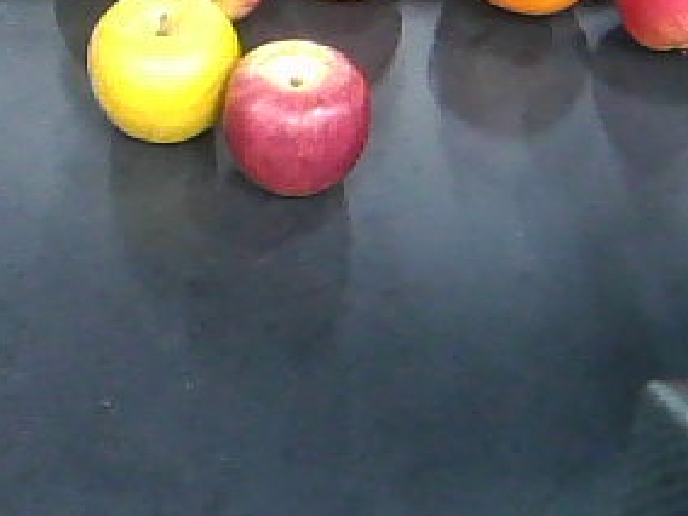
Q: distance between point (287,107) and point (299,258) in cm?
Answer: About 7.7 centimeters
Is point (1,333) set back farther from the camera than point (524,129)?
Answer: Nope
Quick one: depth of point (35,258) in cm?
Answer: About 58.8 centimeters
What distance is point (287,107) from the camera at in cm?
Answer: About 58.9 centimeters
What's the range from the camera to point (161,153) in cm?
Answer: About 64.3 centimeters
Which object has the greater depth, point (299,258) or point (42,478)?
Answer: Point (299,258)
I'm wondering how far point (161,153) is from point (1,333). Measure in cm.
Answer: About 13.9 centimeters
